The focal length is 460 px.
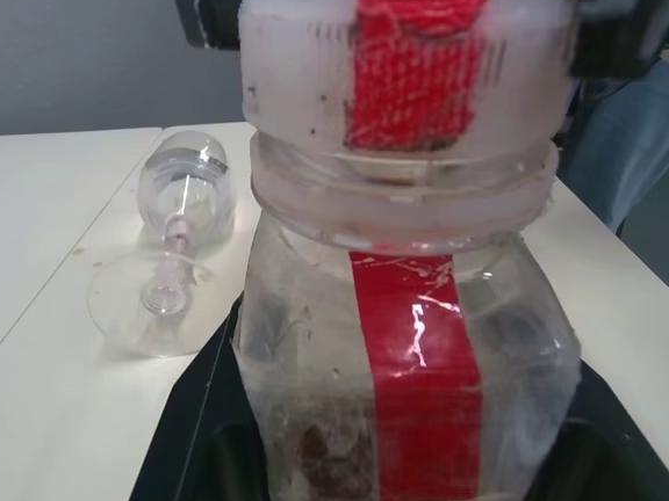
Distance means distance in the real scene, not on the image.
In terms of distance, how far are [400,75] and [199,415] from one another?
5.2 cm

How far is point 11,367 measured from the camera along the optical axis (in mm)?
258

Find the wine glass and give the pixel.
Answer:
[178,238]

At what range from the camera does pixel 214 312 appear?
0.277m

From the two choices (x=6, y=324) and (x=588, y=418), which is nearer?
(x=588, y=418)

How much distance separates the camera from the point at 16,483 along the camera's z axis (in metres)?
0.203

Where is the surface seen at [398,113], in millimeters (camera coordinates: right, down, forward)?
(9, -19, 63)

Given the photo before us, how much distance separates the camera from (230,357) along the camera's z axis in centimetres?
6.9

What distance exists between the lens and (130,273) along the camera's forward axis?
0.315m

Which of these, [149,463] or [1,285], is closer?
[149,463]

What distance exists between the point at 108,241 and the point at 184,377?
0.323 meters

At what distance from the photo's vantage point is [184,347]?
259mm

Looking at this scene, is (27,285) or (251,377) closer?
(251,377)

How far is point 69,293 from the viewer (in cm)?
30.4

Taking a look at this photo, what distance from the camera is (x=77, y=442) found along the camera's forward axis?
21.8 centimetres

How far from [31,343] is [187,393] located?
26.3 cm

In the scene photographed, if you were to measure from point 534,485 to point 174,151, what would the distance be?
1.178ft

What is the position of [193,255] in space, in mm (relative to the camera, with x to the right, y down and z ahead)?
(-100, 4, 326)

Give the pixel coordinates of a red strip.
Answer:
(417, 394)
